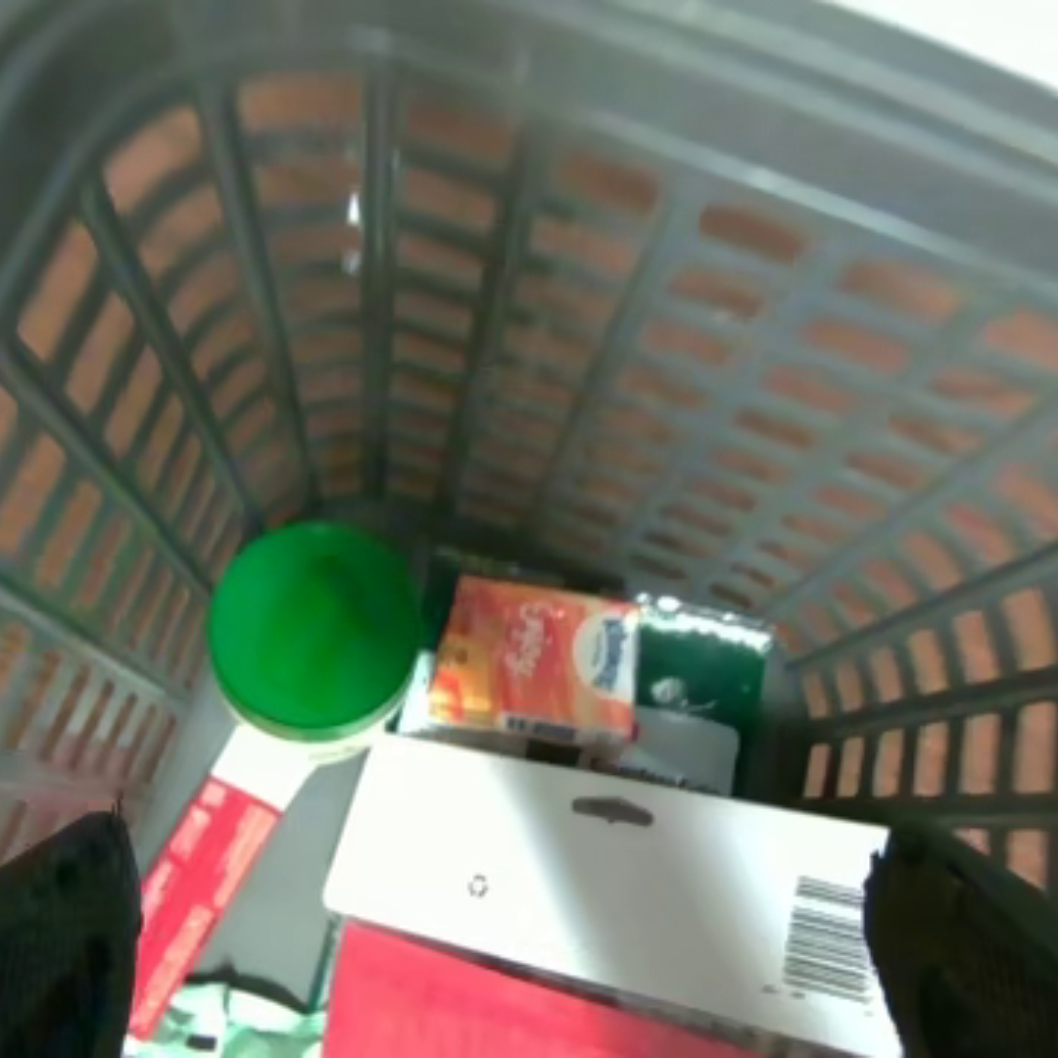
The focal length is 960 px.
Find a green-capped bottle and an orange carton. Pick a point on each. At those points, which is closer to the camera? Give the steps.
Green-capped bottle: at (315, 624), depth ~ 28.6 cm
Orange carton: at (530, 653), depth ~ 33.8 cm
Depths: 28.6 < 33.8
Answer: green-capped bottle
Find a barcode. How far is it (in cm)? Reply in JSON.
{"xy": [830, 938], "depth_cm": 27.5}
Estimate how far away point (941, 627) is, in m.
0.286
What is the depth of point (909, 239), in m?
0.202
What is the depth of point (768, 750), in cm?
35.2
